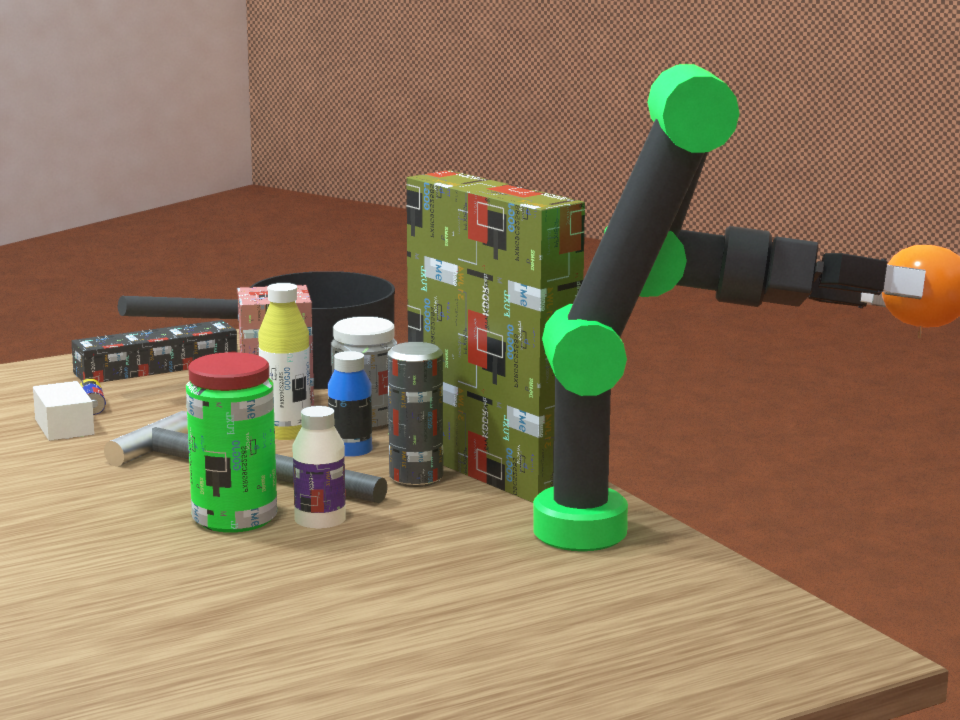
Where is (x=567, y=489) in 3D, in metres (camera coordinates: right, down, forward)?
(0.078, 0.115, 1.638)

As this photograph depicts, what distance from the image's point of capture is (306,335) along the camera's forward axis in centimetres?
190.1

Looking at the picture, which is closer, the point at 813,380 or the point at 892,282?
the point at 892,282

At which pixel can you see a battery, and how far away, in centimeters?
(94, 394), 198.6 centimeters

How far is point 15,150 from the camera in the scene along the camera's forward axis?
5381 mm

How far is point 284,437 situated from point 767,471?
6.130 ft

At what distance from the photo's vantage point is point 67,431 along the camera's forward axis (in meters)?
1.917

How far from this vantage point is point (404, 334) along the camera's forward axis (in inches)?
178.02

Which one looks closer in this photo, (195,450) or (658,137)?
(658,137)

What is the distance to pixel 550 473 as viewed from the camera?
1.744 metres

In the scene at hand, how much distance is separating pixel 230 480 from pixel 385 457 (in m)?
0.248

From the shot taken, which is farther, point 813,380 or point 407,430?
point 813,380

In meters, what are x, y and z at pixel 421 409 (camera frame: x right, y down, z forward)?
(-0.056, 0.047, 1.761)

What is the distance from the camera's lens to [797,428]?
12.660 feet

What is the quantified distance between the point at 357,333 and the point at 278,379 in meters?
0.095

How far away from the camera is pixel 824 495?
3.490 meters

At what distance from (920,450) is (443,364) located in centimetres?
214.1

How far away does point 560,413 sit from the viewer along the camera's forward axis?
5.331 ft
